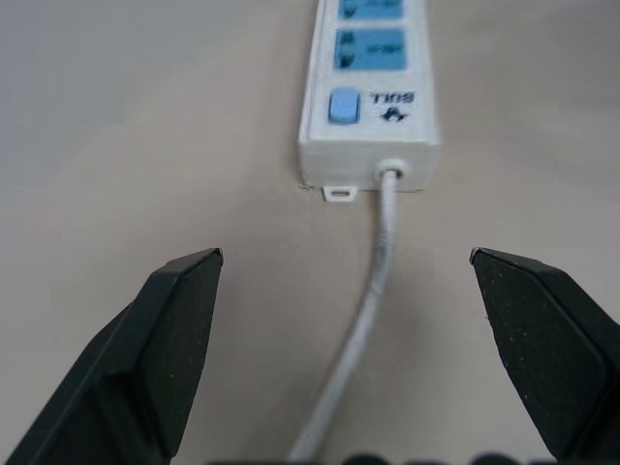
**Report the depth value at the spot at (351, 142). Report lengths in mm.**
153

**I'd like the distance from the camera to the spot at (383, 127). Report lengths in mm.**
154

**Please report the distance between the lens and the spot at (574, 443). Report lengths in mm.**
66

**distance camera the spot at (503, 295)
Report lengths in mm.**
89

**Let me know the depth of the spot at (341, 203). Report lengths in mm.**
180

